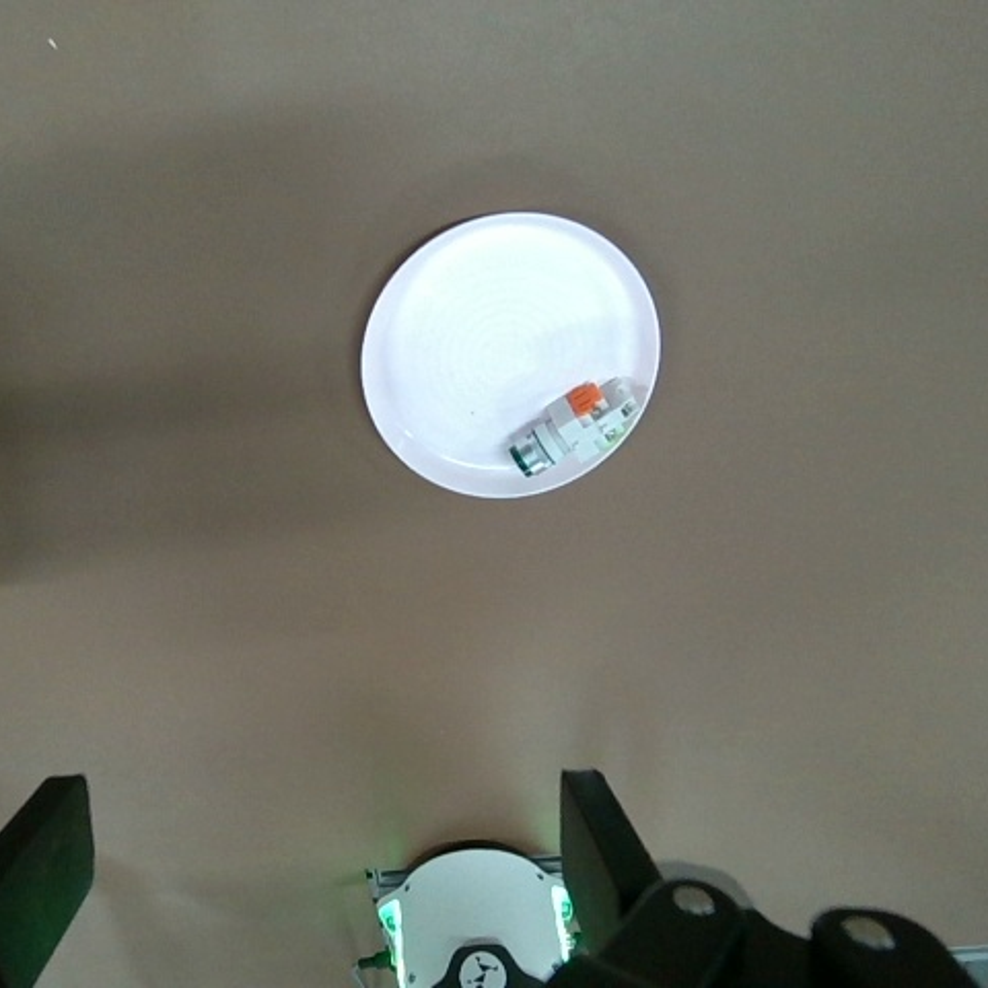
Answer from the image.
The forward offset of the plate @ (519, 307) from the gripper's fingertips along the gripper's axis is 34.5 cm.
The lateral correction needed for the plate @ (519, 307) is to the right.
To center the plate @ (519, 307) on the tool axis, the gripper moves 10.1 cm to the right and 13.8 cm up.
